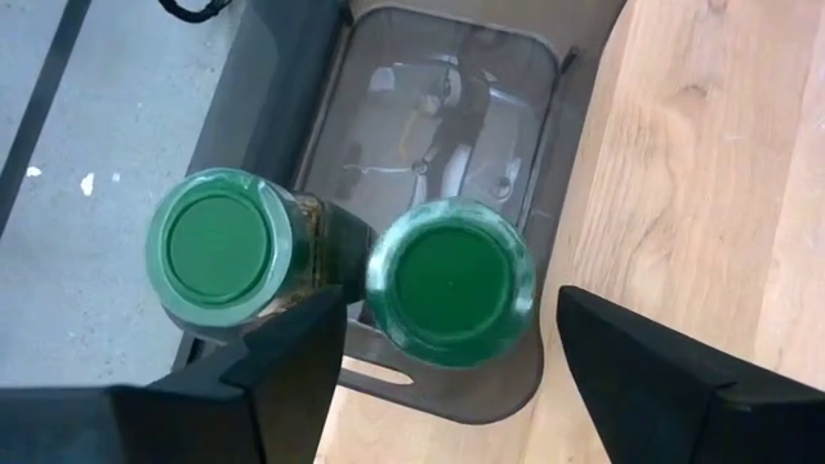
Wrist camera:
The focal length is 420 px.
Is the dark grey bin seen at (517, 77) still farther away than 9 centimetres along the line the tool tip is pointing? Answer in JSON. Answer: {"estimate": true}
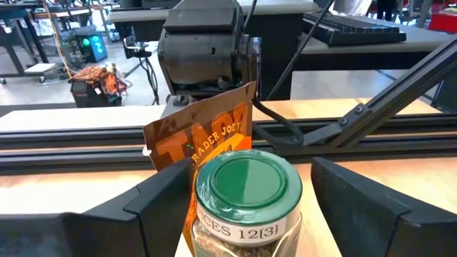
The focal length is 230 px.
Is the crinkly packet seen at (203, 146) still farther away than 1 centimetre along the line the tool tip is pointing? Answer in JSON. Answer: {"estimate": true}
